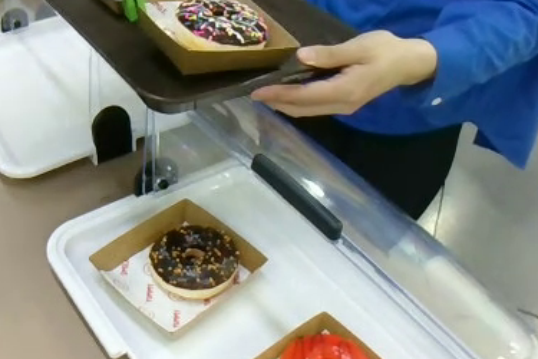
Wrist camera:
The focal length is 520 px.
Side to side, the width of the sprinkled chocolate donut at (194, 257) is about 9.2 cm.
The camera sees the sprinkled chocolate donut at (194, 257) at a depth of 54.4 cm.
